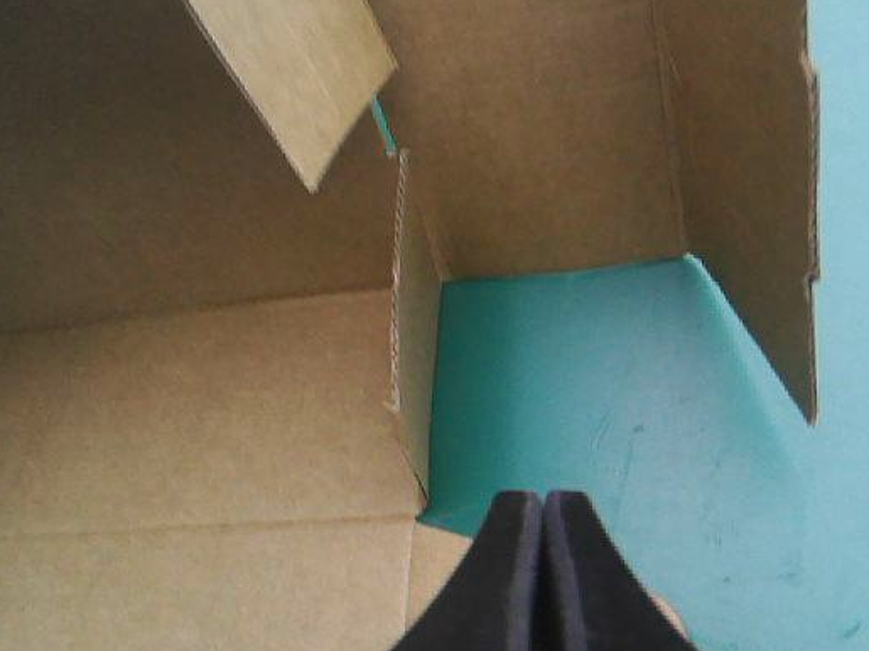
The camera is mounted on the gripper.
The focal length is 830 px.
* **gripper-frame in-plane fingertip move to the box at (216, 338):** 0.133 metres left / 0.052 metres down
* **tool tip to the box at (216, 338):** 0.263 metres
